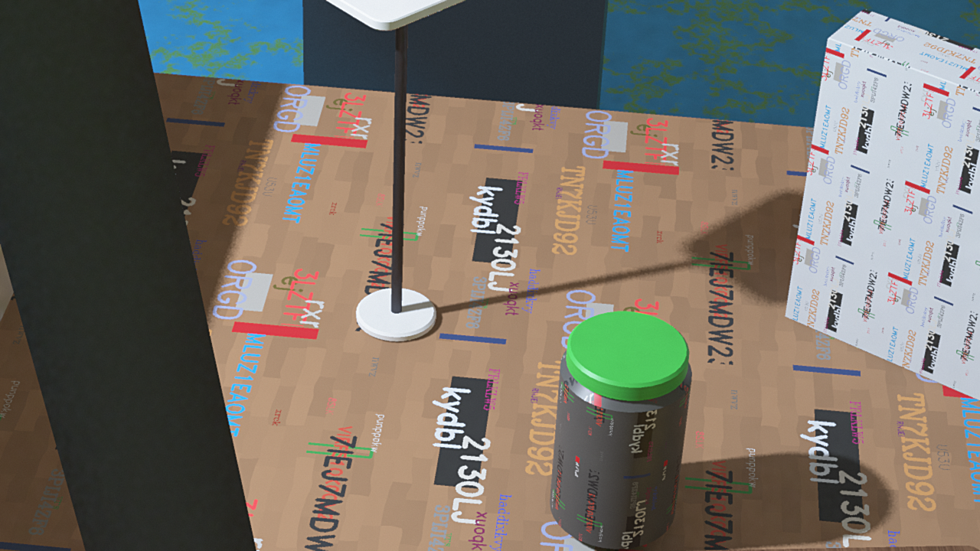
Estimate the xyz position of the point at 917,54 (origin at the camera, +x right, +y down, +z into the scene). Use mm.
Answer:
(307, -159, 1548)

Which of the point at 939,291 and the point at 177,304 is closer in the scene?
the point at 177,304

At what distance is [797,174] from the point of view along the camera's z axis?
1.881 metres

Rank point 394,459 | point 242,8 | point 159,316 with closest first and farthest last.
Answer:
point 159,316
point 394,459
point 242,8

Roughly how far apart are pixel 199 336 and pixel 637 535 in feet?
1.981

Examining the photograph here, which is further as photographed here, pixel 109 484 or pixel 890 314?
pixel 890 314

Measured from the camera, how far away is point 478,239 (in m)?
1.782

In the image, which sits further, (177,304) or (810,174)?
(810,174)

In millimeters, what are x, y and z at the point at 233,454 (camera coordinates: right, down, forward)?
(-117, 82, 986)

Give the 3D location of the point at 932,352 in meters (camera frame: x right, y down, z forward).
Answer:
(0.337, 0.059, 1.642)

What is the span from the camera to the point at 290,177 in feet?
6.050

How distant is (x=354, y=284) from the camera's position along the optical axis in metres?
1.725

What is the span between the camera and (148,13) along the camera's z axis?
3398 mm

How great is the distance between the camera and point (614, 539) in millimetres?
1475

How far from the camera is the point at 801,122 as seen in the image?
3215 millimetres

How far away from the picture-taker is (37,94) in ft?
2.732

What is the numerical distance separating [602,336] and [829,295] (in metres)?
0.304

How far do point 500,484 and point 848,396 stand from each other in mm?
287

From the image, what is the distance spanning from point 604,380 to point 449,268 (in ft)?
1.211

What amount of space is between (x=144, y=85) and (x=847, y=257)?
0.888 metres

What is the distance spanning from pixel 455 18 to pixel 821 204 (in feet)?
3.525

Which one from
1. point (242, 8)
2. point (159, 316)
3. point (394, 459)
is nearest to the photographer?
point (159, 316)

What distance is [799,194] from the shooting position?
1855 millimetres
